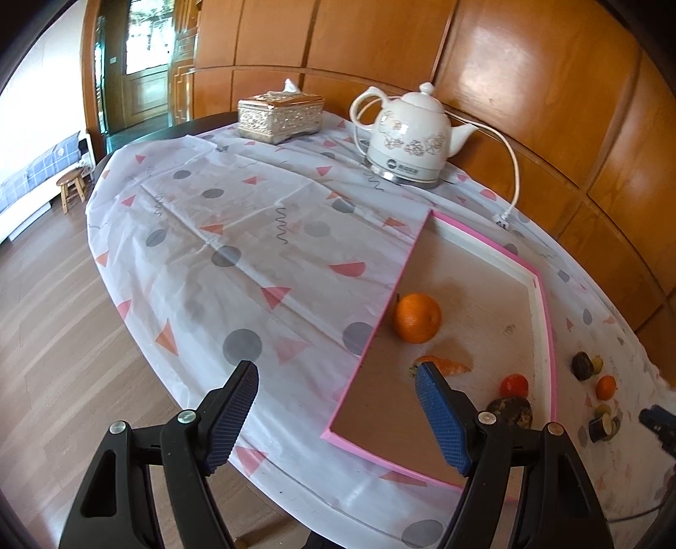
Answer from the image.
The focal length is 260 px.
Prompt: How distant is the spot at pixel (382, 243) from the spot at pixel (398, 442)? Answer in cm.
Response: About 21.6cm

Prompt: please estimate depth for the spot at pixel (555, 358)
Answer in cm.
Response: About 23.6cm

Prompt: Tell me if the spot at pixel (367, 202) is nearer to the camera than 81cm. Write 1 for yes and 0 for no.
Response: 1

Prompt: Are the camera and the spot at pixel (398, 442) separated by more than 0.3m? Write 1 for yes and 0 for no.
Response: 0

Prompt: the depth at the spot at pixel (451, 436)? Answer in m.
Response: About 0.070m

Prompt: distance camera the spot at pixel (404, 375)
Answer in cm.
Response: About 19.0cm

